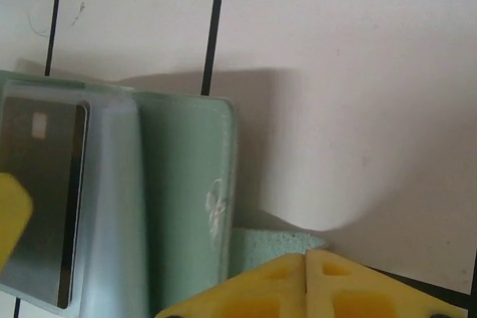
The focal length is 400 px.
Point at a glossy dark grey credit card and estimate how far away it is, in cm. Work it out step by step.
Position in the image: (43, 133)
Edge pixels: (27, 294), (46, 100)
Size in the image = √((46 − 27)² + (294 − 100)²) = 195 px
Physical size ≈ 7.5 cm
Depth = focal length × physical size / size in the image = 400 × 7.5 / 195 = 15.4 cm
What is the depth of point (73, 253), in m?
0.14
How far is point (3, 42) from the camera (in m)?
0.21
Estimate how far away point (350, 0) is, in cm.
12.5
